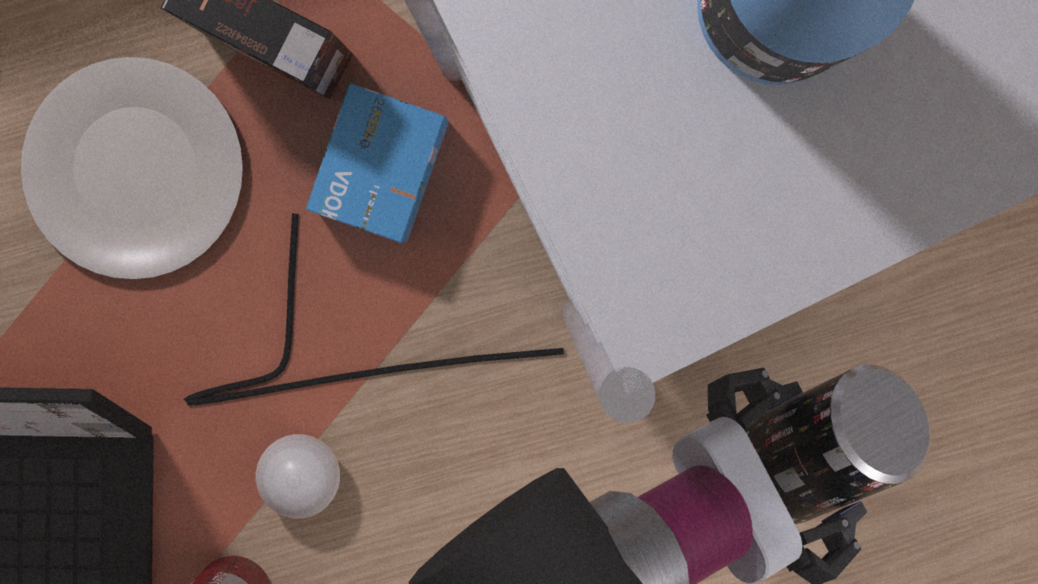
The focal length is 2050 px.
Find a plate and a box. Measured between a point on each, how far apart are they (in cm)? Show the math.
Plate: at (131, 168), depth ≈ 140.5 cm
Box: at (377, 163), depth ≈ 133.6 cm
Gap in the image plane ≈ 17.3 cm
Depth gap = 140.5 - 133.6 = 6.9 cm
Distance = √(gap in the image plane² + depth gap²) = √(17.3² + 6.9²) = 18.6 cm
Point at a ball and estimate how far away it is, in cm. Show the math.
Location: (298, 476)
Opposite edges: (256, 476), (339, 476)
Apparent size = 339 - 256 = 83 px
Actual size ≈ 5.5 cm
Distance from the camera = focal length × actual size / apparent size = 2050 × 5.5 / 83 = 135.8 cm
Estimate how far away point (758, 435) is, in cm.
127.1
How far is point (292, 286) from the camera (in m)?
1.407
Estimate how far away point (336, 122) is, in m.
1.335
